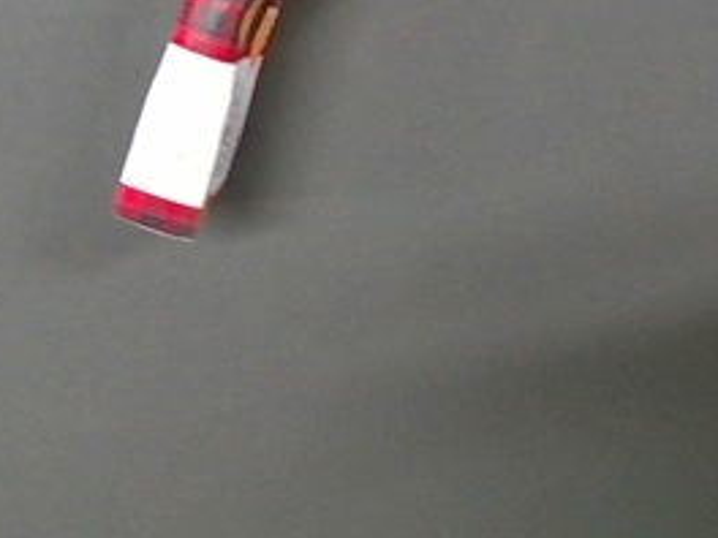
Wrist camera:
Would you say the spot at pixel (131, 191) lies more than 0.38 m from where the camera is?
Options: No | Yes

Yes

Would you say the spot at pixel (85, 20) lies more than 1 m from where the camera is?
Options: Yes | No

No

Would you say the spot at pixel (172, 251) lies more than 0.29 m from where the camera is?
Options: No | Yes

Yes

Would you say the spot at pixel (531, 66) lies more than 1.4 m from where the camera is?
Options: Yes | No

No

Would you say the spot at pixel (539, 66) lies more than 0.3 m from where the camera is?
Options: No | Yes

Yes

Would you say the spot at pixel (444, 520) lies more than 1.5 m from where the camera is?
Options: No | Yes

No

